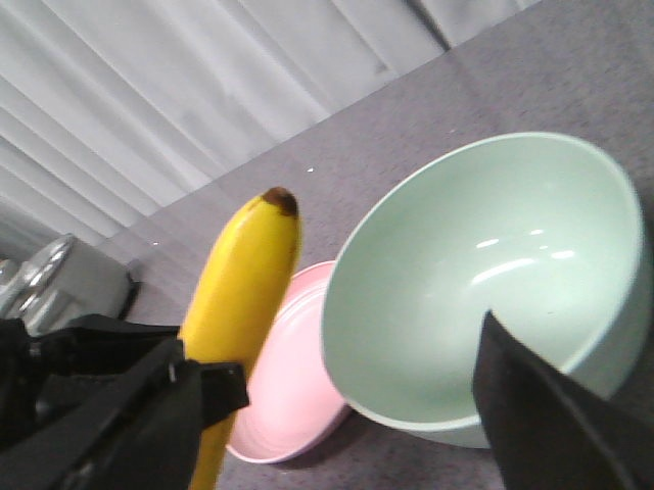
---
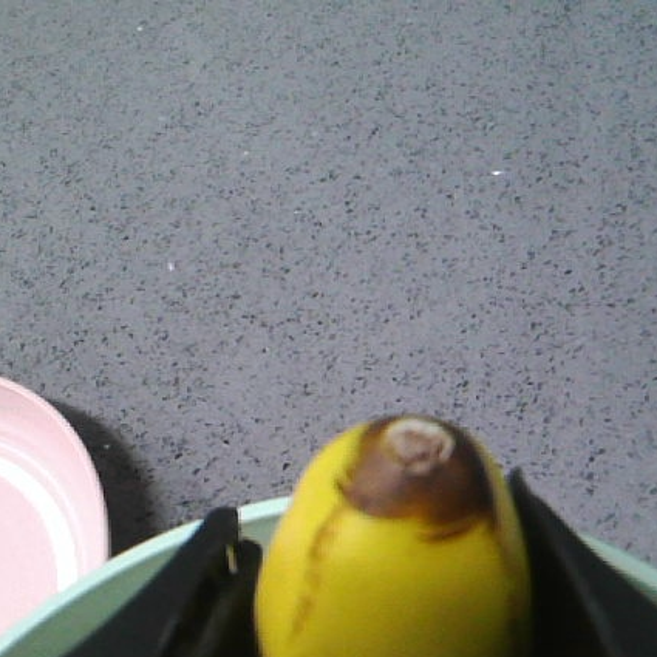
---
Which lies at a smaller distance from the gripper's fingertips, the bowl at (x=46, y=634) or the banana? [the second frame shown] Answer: banana
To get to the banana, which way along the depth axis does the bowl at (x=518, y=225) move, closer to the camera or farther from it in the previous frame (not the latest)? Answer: closer
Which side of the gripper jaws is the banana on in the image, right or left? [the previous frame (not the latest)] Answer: left
